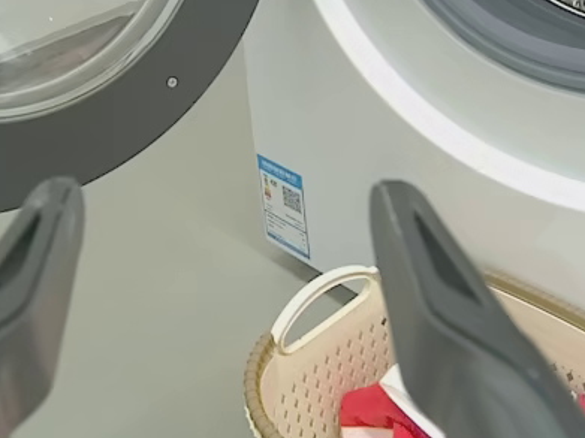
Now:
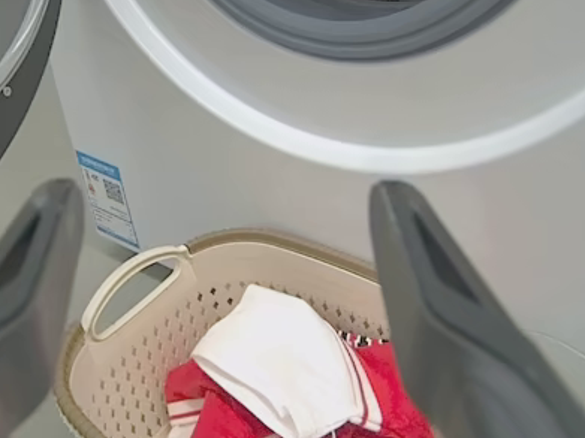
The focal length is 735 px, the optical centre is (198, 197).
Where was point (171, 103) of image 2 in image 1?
[372, 119]
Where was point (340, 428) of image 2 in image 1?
out of view
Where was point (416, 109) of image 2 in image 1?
out of view
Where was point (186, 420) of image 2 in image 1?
out of view
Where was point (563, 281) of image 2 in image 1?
out of view
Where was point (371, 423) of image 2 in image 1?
out of view
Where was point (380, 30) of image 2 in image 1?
out of view
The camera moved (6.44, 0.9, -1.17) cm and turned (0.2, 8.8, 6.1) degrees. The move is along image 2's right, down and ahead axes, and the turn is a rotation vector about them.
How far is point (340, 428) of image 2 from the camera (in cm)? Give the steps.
Same point in image 1: out of view, so can't triangulate
Depth ≈ 50.2 cm
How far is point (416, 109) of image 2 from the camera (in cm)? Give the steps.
Same point in image 1: out of view, so can't triangulate
Depth ≈ 49.6 cm
